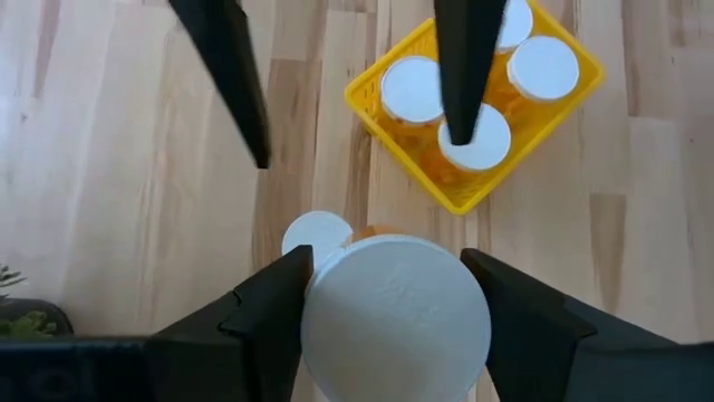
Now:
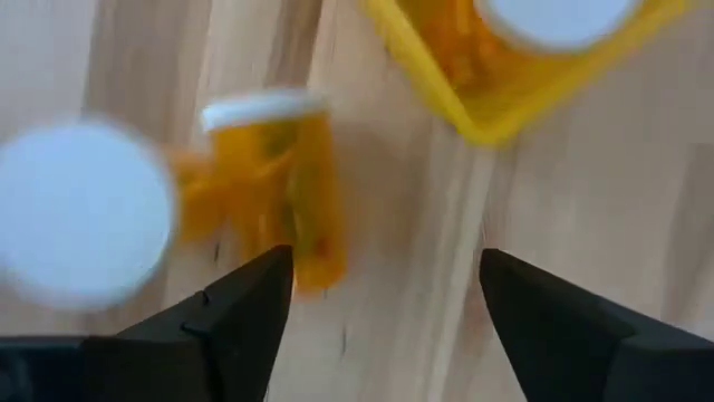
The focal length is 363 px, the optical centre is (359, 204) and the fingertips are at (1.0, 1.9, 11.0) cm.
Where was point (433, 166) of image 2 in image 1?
[443, 230]
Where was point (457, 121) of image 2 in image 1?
[448, 206]
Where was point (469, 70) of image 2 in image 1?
[451, 175]
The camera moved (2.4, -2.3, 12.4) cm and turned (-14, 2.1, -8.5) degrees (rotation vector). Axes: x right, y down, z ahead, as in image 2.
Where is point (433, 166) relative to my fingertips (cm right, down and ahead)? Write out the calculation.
In image 1: (443, 230)
Lens distortion: small, but the point shifts too little to triangulate reliably
Depth ≈ 15.7 cm
Right of the camera = (x − centre x) × depth ÷ focal length = (433 − 359) × 15.7 ÷ 363 = 3.2 cm
Down from the camera = (y − centre y) × depth ÷ focal length = (166 − 204) × 15.7 ÷ 363 = -1.6 cm
From the fingertips = (right, down, depth) − fingertips = (3.2, -1.6, 15.7) − (1.0, 1.9, 11.0) = (2.2, -3.5, 4.7) cm
If I closed now, would that point be between the fingertips? no
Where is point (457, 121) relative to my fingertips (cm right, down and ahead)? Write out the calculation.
In image 1: (448, 206)
Lens distortion: small, but the point shifts too little to triangulate reliably
Depth ≈ 10.3 cm
Right of the camera = (x − centre x) × depth ÷ focal length = (457 − 359) × 10.3 ÷ 363 = 2.8 cm
Down from the camera = (y − centre y) × depth ÷ focal length = (121 − 204) × 10.3 ÷ 363 = -2.4 cm
From the fingertips = (right, down, depth) − fingertips = (2.8, -2.4, 10.3) − (1.0, 1.9, 11.0) = (1.8, -4.3, -0.7) cm
If I closed now, would that point be between the fingertips? no
